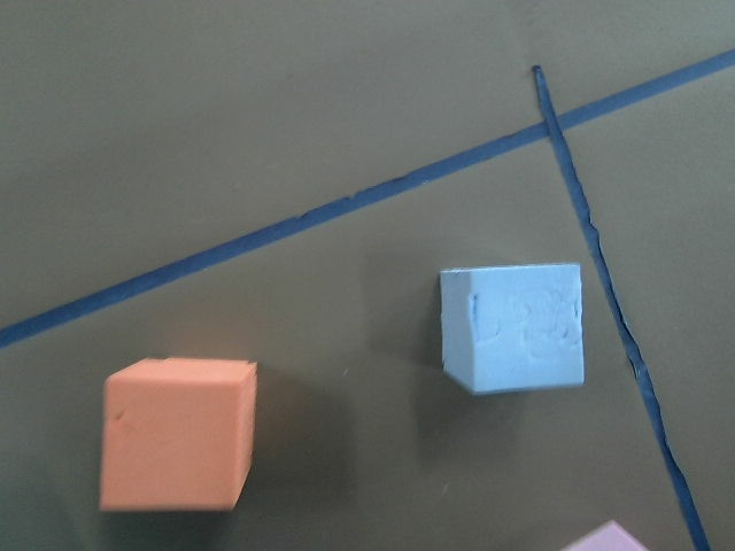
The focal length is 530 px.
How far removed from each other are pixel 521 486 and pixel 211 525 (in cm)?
17.1

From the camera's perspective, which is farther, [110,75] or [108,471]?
[110,75]

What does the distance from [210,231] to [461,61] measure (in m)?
0.165

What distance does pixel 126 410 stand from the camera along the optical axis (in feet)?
0.768

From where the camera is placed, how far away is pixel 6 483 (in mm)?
288

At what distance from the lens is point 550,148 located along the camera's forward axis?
293 millimetres

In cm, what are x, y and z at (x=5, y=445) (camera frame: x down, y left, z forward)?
(9.1, 19.7, 28.8)

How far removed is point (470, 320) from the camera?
0.239m

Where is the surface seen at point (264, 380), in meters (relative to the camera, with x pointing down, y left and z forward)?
(0.056, 0.056, 0.291)

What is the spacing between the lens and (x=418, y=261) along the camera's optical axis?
0.292 metres

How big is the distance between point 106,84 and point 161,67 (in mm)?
31

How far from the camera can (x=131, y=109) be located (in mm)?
287

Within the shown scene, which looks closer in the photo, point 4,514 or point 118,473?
point 118,473

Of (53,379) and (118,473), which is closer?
(118,473)

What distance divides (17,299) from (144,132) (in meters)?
0.113

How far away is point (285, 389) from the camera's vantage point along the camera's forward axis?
29.1 cm

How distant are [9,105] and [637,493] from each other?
405 mm

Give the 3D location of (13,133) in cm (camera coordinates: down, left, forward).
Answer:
(-7.8, 19.1, 28.6)

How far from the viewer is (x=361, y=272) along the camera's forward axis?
291mm

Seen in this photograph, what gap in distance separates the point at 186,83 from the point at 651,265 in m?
0.273

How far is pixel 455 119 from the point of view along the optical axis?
0.291 m
